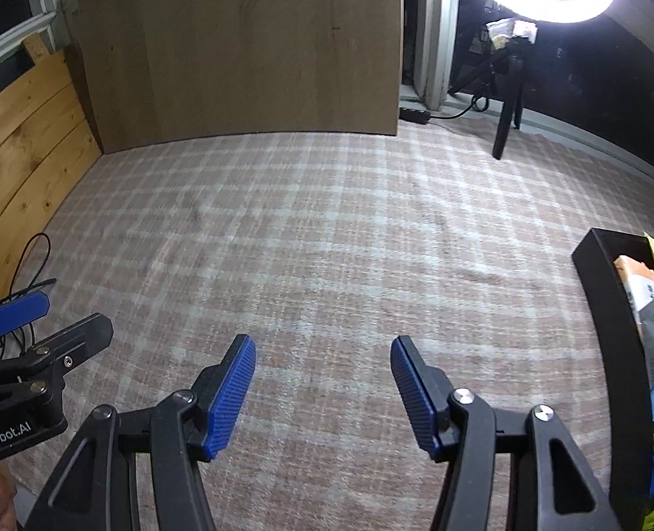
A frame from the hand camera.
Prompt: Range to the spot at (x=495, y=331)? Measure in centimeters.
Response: About 20.0 cm from the camera.

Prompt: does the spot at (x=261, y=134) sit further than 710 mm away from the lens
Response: nope

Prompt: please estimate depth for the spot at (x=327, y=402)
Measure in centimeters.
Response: Somewhere near 18.2 cm.

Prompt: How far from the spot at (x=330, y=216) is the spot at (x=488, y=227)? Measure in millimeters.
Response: Approximately 163 mm.

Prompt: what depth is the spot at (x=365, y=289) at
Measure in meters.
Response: Somewhere near 0.231 m.

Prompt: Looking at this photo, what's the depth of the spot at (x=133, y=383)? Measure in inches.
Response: 7.4 in from the camera.

